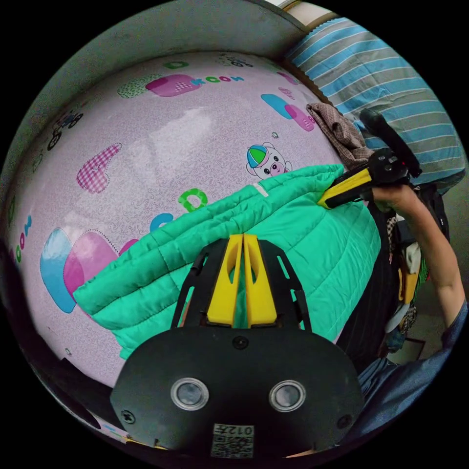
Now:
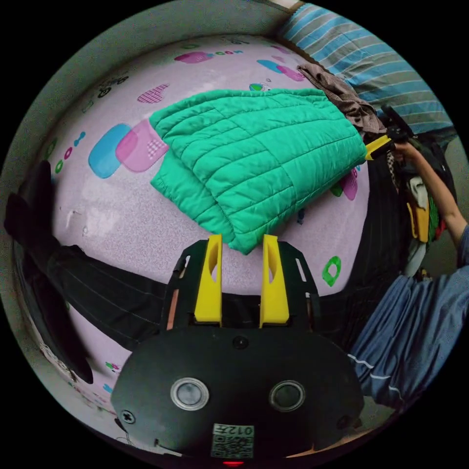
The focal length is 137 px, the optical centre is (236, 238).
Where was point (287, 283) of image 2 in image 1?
on the gripper
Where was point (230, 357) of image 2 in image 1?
on the gripper
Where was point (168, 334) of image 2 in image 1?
on the gripper
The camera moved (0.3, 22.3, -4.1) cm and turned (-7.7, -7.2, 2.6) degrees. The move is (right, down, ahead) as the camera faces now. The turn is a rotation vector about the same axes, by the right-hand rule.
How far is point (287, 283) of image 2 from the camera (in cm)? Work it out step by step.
Match in image 1: it moves with the camera, so can't triangulate
Estimated depth ≈ 7.8 cm
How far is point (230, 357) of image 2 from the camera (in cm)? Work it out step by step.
Match in image 1: it moves with the camera, so can't triangulate
Estimated depth ≈ 4.1 cm
